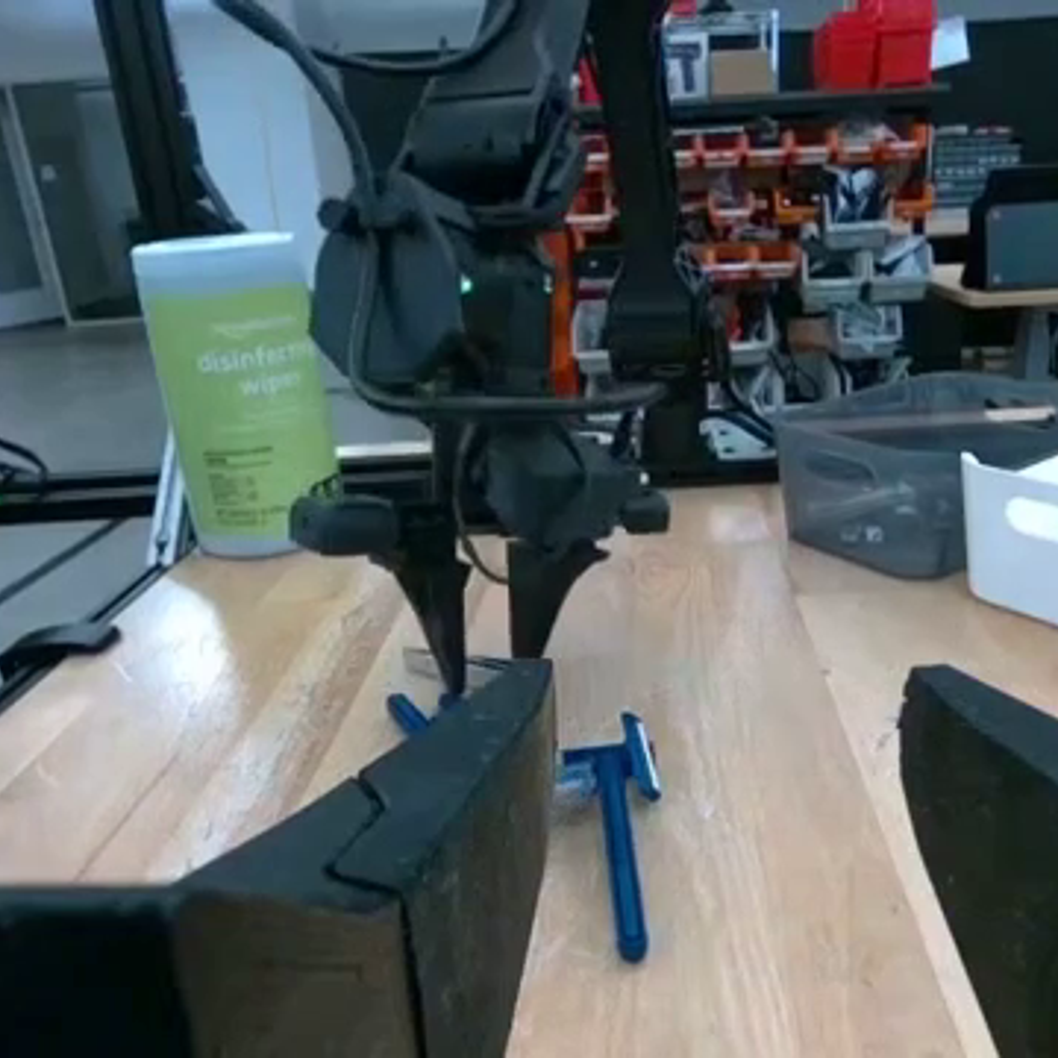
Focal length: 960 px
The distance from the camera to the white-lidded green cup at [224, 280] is 23 in.
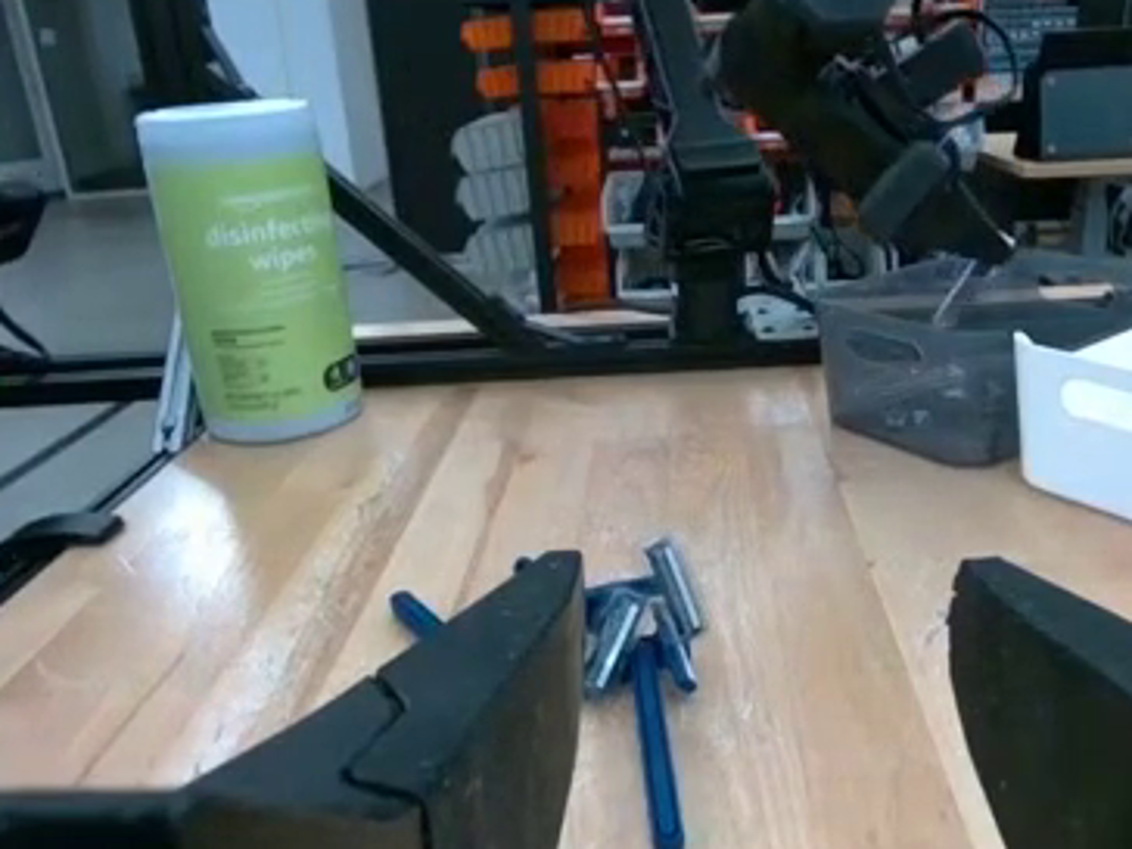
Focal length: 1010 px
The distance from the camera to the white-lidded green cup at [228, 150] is 23 in.
